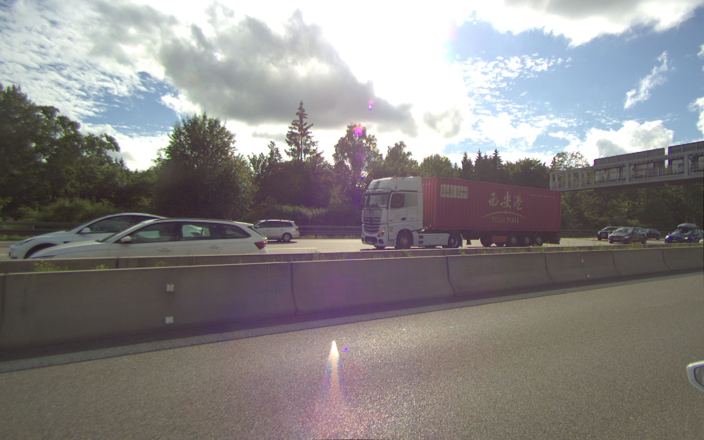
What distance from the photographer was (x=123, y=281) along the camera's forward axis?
4.74 meters

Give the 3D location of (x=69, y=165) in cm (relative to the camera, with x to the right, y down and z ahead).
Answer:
(-2797, -541, 3534)

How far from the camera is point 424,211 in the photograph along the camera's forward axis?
20.2 metres

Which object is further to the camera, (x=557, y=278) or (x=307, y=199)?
(x=307, y=199)

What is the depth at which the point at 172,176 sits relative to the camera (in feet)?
99.2

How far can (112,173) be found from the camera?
136ft

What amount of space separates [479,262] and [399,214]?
11086 millimetres

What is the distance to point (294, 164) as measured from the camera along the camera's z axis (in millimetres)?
48869

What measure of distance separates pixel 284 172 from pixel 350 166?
41.3 ft

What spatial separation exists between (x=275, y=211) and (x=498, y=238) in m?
21.2

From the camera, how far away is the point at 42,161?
3456cm

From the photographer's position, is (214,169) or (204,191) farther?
(214,169)

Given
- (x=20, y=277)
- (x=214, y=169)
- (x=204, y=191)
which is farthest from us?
(x=214, y=169)

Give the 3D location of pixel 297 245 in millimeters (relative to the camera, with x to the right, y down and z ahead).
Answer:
(-1412, 540, 8909)

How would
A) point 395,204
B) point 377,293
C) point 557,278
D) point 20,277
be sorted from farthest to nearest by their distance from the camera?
1. point 395,204
2. point 557,278
3. point 377,293
4. point 20,277

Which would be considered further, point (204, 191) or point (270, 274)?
point (204, 191)

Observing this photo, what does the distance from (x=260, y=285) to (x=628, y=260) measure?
1221cm

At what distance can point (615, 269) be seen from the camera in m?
11.1

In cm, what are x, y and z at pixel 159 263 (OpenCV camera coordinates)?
(-323, 66, 599)

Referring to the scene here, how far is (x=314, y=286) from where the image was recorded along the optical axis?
6122mm

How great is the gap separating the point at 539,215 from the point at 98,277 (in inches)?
1045

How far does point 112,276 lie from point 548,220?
90.0 feet

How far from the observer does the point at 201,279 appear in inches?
207
